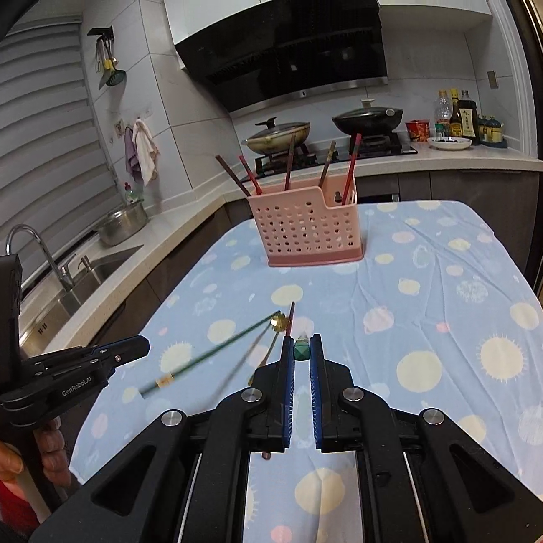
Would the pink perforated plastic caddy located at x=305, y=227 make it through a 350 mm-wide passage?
Yes
